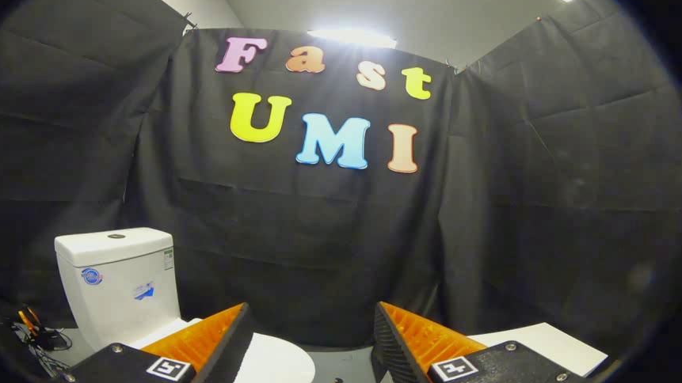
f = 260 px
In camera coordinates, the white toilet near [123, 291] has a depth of 0.39 m.
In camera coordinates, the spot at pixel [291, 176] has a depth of 1.22 m.
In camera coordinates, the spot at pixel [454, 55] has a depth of 2.75 m.
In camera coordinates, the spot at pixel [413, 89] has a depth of 1.43 m.
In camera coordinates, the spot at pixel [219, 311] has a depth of 1.07 m.
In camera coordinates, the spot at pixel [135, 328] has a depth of 0.39 m.
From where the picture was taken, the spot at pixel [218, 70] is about 1.27 m away.
